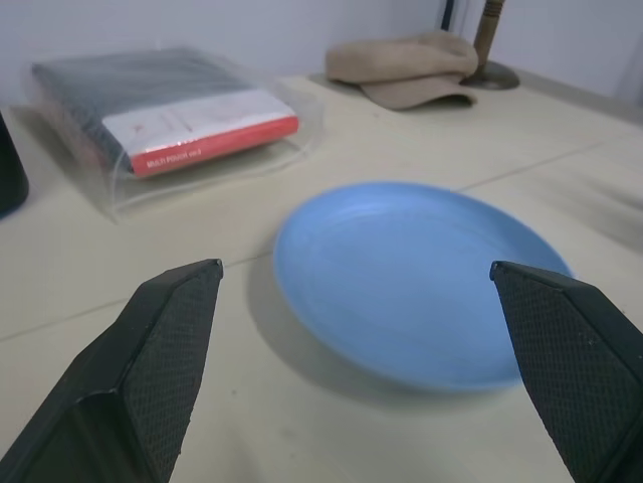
Operator: What's the distance from my viewpoint to pixel [481, 216]? Answer in a sentence.
Robot: The scene depth at pixel [481, 216] is 309 mm.
Operator: For this image, determine the depth of pixel [145, 111]. Answer in a sentence.
Robot: Pixel [145, 111] sits 332 mm from the camera.
Operator: Please compute the straight-line distance between pixel [519, 364] and pixel [519, 284]. Answer in a sentence.
Robot: The 3D distance between pixel [519, 364] and pixel [519, 284] comes to 18 mm.
Operator: How far apart, point to point, are pixel [145, 111] and pixel [320, 284]? Answer in a sentence.
Robot: Pixel [145, 111] and pixel [320, 284] sit about 219 mm from each other.
Operator: Is pixel [519, 364] less than 160 mm out from the lens?
Robot: yes
Operator: From where this photo was taken, how far away is pixel [320, 284]? Answer in a sentence.
Robot: The scene depth at pixel [320, 284] is 251 mm.
Operator: Out of pixel [144, 387] and pixel [519, 284], which one is the farther away? Answer in a sentence.
Robot: Of pixel [144, 387] and pixel [519, 284], the one farther from the camera is pixel [519, 284].
Operator: Between pixel [297, 257] and pixel [144, 387], how far is it? Answer in a sentence.
Robot: A string stretched from pixel [144, 387] to pixel [297, 257] would measure 201 mm.
